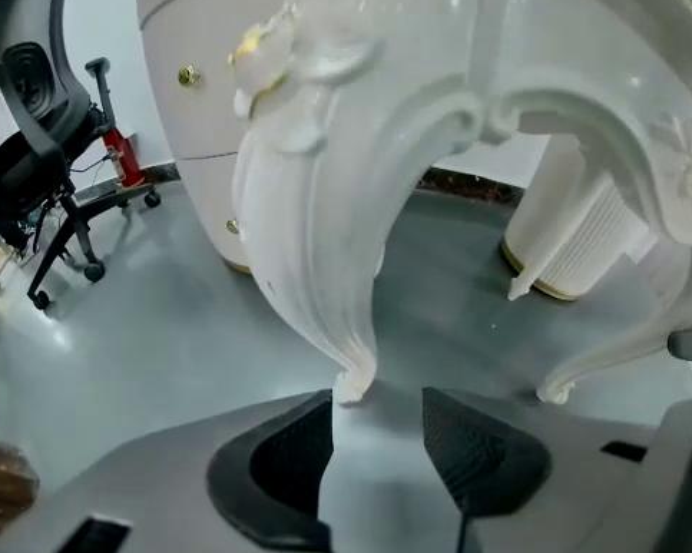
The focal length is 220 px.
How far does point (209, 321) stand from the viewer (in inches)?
15.62

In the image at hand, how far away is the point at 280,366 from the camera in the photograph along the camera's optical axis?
337mm

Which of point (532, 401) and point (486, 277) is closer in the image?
point (532, 401)

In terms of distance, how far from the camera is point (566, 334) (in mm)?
306

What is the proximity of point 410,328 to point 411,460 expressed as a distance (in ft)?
0.680

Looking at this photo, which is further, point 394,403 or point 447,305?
point 447,305

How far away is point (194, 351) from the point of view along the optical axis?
1.181 feet

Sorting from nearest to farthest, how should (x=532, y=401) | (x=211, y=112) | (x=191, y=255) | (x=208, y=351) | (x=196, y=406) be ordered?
(x=211, y=112) → (x=532, y=401) → (x=196, y=406) → (x=208, y=351) → (x=191, y=255)

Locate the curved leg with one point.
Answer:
(331,280)

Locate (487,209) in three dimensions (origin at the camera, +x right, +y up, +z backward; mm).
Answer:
(417, 206, -550)

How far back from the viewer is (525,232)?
35.5 centimetres

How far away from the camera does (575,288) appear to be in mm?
285

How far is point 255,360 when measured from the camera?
1.132 ft

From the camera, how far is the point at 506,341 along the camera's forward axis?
0.319 metres

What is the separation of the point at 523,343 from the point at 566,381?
0.375 ft

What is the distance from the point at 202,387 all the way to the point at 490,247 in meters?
0.673

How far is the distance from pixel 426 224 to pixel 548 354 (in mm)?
404

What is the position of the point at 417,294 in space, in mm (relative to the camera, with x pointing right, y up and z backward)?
(136, -34, -395)
